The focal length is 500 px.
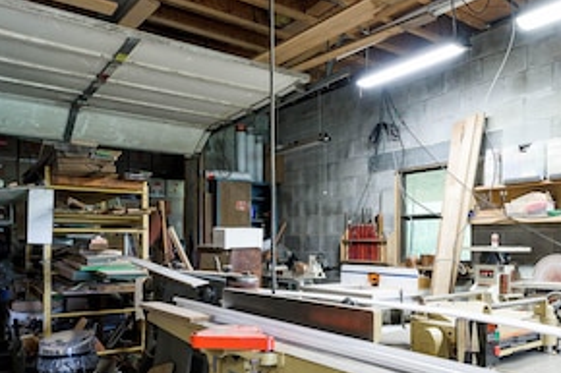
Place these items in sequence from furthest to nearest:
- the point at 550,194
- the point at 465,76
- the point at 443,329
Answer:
1. the point at 465,76
2. the point at 550,194
3. the point at 443,329

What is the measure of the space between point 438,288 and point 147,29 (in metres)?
3.23

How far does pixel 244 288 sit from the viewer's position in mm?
2389

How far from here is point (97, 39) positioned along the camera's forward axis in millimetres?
3620

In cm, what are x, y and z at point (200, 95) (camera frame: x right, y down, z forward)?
(-66, -78, 470)

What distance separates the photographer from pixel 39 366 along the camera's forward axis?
10.1 ft

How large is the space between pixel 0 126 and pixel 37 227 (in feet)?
5.34

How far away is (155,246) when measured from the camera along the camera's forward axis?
598 centimetres

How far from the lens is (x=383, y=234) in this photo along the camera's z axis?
16.5ft

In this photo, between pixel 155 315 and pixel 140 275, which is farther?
pixel 140 275

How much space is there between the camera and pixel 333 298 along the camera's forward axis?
1979 millimetres

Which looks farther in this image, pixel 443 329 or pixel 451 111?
pixel 451 111

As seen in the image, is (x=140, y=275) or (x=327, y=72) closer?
(x=140, y=275)

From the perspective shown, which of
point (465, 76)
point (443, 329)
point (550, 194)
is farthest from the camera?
point (465, 76)

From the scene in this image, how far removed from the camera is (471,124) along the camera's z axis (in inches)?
165

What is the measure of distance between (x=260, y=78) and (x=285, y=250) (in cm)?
272

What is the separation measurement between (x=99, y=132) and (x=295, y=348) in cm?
450

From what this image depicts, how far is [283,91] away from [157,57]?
3.56ft

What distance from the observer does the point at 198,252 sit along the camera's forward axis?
6024 mm

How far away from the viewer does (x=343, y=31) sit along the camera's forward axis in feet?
12.5

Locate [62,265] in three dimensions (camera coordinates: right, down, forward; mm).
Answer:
(-1730, 680, 4378)

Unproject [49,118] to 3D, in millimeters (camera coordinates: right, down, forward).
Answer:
(-2096, -592, 5200)

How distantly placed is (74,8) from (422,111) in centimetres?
299
